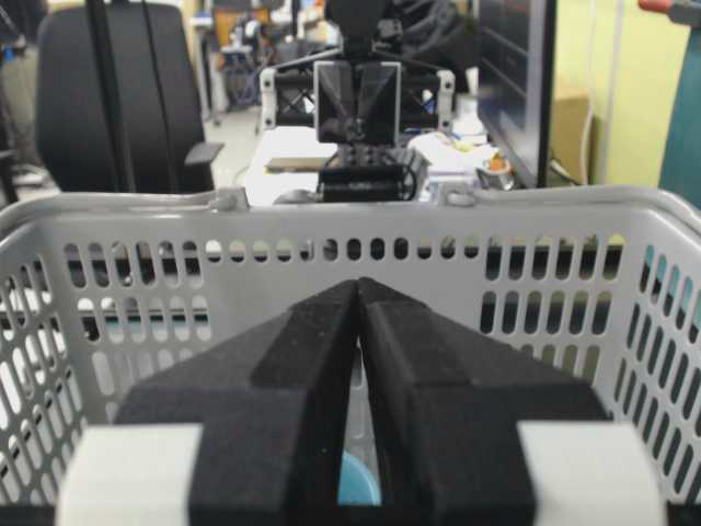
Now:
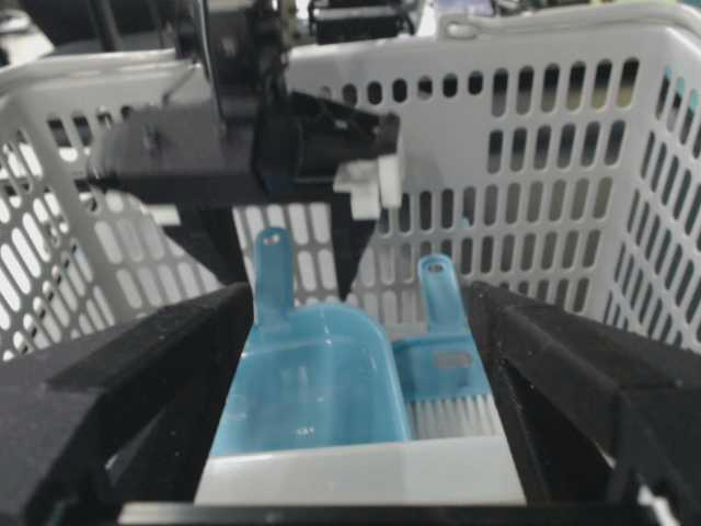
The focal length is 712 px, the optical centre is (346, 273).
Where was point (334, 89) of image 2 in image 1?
[340, 242]
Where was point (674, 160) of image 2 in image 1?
[658, 331]
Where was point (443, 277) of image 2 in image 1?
hidden
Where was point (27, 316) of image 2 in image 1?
[13, 438]
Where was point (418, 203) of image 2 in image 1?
hidden
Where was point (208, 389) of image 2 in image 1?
on the gripper
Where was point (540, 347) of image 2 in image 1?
on the gripper
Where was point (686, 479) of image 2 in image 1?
on the gripper
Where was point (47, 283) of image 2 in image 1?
[37, 407]
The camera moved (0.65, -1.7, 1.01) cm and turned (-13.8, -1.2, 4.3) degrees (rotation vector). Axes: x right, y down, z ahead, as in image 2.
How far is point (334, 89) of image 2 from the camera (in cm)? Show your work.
In image 1: (340, 242)
Lens distortion: small
With the camera's turn undone = (340, 242) rotated by (13.8, 1.2, -4.3) degrees = (346, 65)
Disparity in y = 65 - 89 = -24 px
Pixels from centre = 65 - 273 = -208 px
Depth = (focal length × move down - pixels from centre × move ahead) / disparity = (712 × (-1.7) - (-208) × 1.01) / (-24) = (-1210.4 - (-210.08)) / (-24) = -1000.32 / (-24) = 41.7 cm
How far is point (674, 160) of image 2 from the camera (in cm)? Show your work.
In image 1: (658, 331)
Lens distortion: small
With the camera's turn undone = (658, 331) rotated by (13.8, 1.2, -4.3) degrees = (677, 133)
Disparity in y = 133 - 160 = -27 px
Pixels from centre = 133 - 273 = -140 px
Depth = (focal length × move down - pixels from centre × move ahead) / disparity = (712 × (-1.7) - (-140) × 1.01) / (-27) = (-1210.4 - (-141.4)) / (-27) = -1069 / (-27) = 39.6 cm
